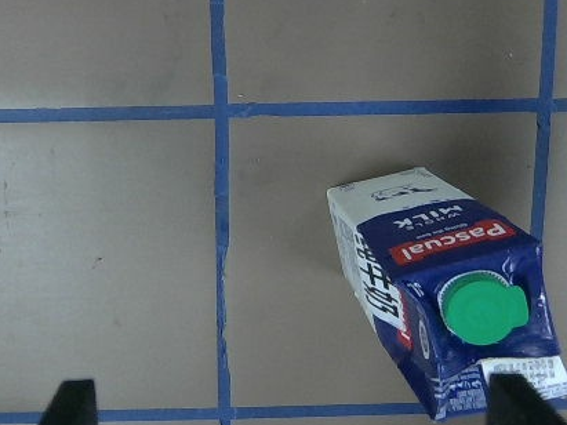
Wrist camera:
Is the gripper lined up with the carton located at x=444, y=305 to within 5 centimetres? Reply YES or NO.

NO.

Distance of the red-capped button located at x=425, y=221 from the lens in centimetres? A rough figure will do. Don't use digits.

No red-capped button in view.

